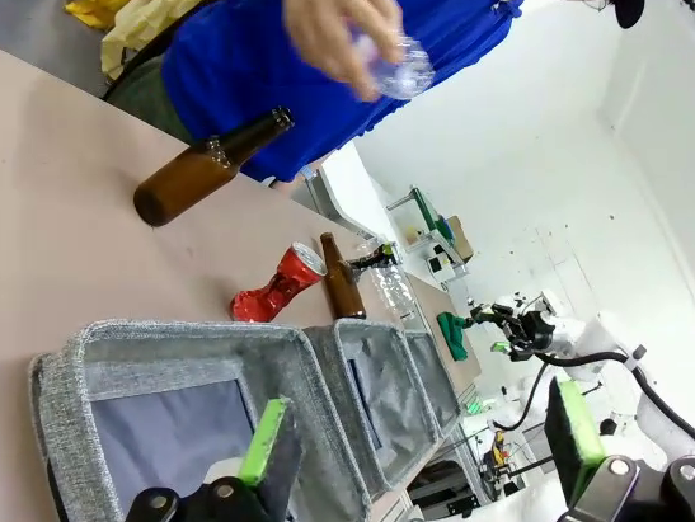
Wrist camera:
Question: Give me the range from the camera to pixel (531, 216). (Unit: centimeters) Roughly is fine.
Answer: 338 cm

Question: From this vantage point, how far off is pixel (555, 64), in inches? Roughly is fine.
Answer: 106 in

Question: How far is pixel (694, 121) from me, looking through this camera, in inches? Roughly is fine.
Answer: 92 in

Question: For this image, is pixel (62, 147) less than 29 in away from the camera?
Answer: yes

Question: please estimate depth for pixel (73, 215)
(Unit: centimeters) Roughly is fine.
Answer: 37 cm

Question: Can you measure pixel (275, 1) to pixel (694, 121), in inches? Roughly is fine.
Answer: 118 in

